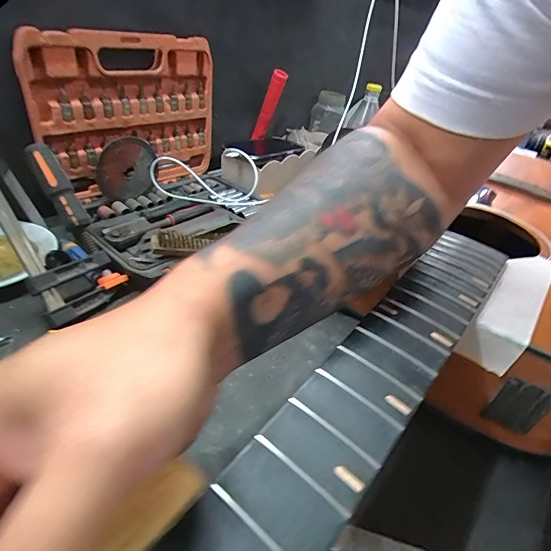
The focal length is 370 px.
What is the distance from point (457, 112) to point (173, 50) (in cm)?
40.2

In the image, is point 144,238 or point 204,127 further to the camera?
point 204,127

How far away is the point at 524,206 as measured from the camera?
1.439ft

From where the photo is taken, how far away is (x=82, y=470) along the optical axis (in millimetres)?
97

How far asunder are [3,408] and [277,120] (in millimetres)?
695

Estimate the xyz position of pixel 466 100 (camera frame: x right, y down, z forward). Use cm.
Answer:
(11.3, -10.3, 22.0)

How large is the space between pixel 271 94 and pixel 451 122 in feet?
1.486

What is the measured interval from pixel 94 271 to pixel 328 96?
599 mm

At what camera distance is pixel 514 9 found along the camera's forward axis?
7.51 inches

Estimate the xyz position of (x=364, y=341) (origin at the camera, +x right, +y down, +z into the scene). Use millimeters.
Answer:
(53, 39, 222)

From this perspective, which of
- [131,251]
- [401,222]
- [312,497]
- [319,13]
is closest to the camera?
[312,497]

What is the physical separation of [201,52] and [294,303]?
464 mm

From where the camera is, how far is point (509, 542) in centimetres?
24.7

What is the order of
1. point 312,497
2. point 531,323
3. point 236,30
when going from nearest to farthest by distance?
point 312,497, point 531,323, point 236,30

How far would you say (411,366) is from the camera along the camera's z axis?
0.691 feet

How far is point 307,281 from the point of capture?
0.642ft

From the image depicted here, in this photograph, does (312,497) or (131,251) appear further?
(131,251)

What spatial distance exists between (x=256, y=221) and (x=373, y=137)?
0.108 meters

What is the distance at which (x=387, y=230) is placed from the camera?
0.224 m

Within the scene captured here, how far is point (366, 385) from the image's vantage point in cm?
19.8

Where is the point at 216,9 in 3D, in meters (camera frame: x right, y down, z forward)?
(-0.081, -0.366, 0.513)

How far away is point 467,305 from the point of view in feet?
0.864
